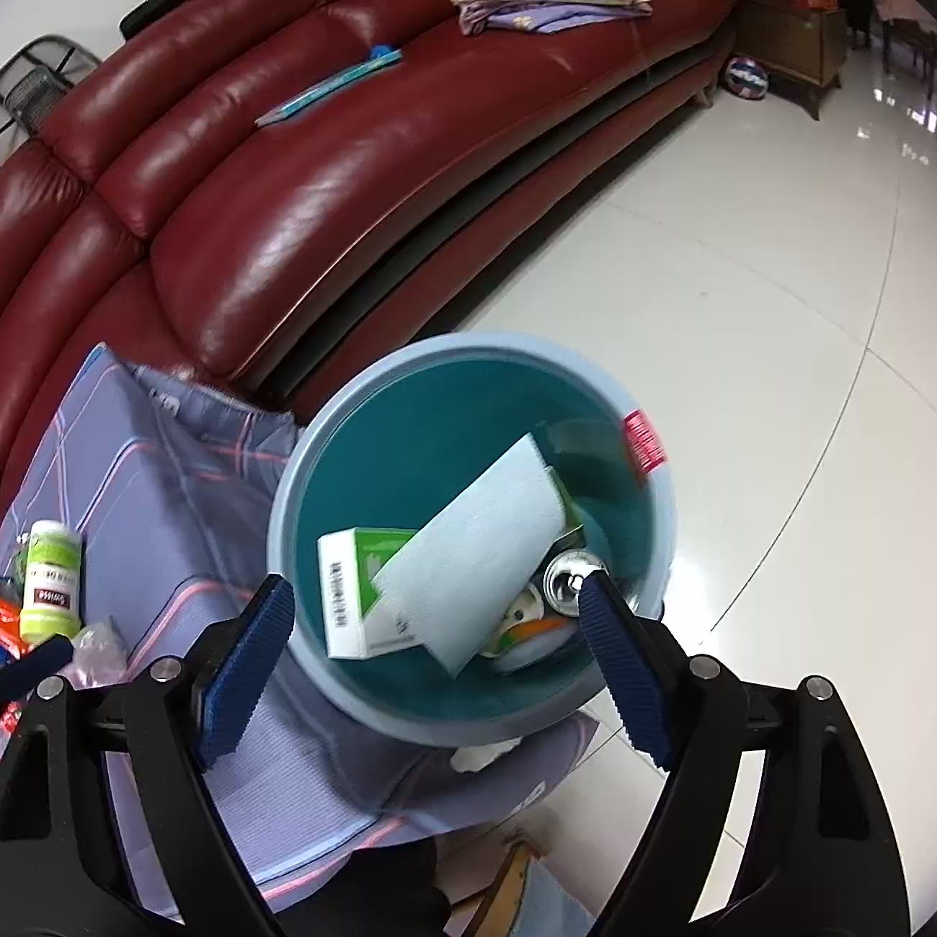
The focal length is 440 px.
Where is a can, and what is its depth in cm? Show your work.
Pixel: (565, 574)
Opposite edges: (552, 608), (587, 550)
Span in pixels = √((587 - 552)² + (608 - 550)²) = 68 px
Physical span ≈ 4.9 cm
Depth = focal length · physical span / span in pixels = 440 · 4.9 / 68 = 31.7 cm
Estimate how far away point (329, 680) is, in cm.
21.5
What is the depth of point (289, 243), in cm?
46.9
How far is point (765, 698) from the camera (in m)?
0.061
